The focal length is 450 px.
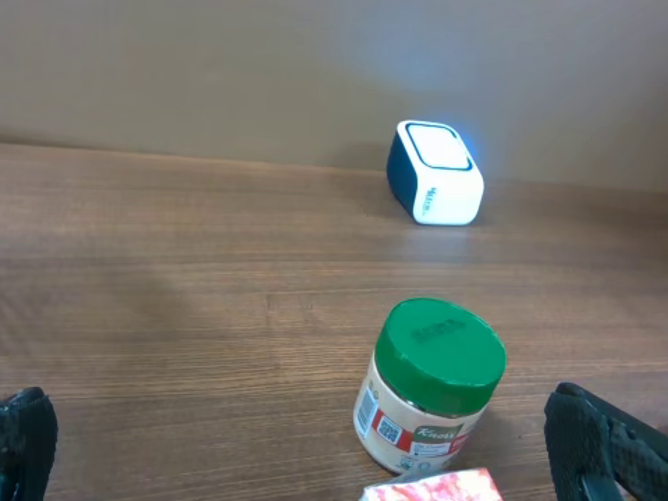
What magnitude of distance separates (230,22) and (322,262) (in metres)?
0.304

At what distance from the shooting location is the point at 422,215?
0.535m

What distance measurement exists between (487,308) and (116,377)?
1.045 ft

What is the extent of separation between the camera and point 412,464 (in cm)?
25.5

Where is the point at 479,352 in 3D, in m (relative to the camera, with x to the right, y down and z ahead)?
(0.077, 0.054, 0.242)

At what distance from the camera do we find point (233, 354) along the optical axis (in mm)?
316

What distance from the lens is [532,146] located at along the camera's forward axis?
2.320 feet

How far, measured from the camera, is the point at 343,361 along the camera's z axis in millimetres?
333

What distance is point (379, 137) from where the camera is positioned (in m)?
0.636

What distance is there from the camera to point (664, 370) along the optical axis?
0.399 meters

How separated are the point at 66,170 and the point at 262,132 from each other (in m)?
0.239

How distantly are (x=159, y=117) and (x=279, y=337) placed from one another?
359mm

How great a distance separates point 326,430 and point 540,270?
335 mm

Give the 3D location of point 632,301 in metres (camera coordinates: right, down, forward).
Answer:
(0.315, 0.054, 0.489)

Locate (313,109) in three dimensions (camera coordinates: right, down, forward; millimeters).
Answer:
(-27, -185, 592)

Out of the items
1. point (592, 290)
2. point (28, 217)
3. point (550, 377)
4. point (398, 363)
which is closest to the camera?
point (398, 363)

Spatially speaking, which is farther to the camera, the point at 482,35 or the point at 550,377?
the point at 482,35

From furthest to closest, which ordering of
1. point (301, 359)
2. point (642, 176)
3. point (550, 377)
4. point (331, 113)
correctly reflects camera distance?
point (642, 176)
point (331, 113)
point (550, 377)
point (301, 359)

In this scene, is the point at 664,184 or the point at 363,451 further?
the point at 664,184

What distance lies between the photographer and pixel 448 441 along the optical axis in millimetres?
245

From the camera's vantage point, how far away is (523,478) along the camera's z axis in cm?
28.1

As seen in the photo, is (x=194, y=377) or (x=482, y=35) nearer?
(x=194, y=377)

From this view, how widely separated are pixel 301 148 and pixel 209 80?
14.7 centimetres
